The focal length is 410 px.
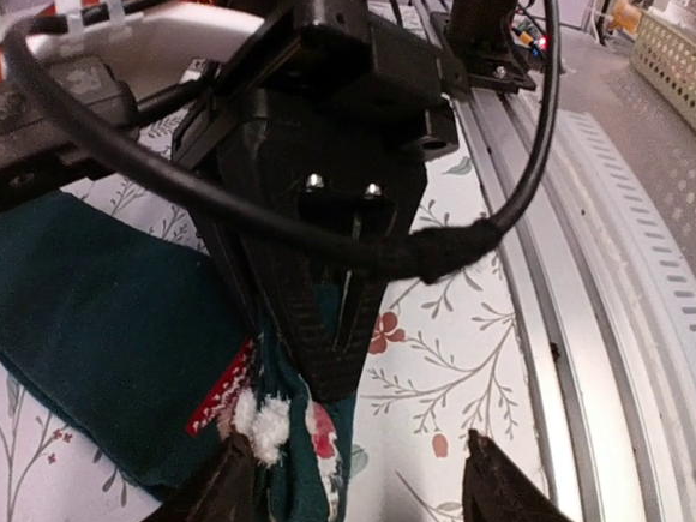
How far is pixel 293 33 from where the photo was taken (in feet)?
0.273

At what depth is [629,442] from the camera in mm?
123

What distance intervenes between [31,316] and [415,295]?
0.165 metres

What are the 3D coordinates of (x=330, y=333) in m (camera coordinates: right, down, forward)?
(-0.005, 0.022, 0.123)

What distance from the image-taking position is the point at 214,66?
0.107 metres

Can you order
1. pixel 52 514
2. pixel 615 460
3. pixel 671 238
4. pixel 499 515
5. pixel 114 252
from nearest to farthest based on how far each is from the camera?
1. pixel 499 515
2. pixel 52 514
3. pixel 615 460
4. pixel 114 252
5. pixel 671 238

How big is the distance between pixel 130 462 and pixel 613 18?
0.739 meters

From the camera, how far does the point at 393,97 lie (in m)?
0.100

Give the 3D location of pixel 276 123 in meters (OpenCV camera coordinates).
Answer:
(-0.018, -0.035, 0.098)

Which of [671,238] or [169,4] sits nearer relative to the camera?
[169,4]

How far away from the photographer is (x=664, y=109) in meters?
0.338

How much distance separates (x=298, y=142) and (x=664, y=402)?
0.582 ft

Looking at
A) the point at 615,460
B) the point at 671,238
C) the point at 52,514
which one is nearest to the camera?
the point at 52,514

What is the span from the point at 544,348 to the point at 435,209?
87 mm

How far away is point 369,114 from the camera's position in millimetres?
109

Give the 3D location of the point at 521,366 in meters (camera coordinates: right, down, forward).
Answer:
(0.067, 0.042, 0.146)

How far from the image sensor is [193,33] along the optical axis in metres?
0.089

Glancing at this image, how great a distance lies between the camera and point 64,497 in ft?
0.330

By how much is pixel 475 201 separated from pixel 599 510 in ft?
0.517

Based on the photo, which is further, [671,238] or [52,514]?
[671,238]

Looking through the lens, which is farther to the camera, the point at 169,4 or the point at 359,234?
the point at 359,234

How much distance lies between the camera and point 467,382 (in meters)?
0.142

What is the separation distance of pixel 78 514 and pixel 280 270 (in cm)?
11.0
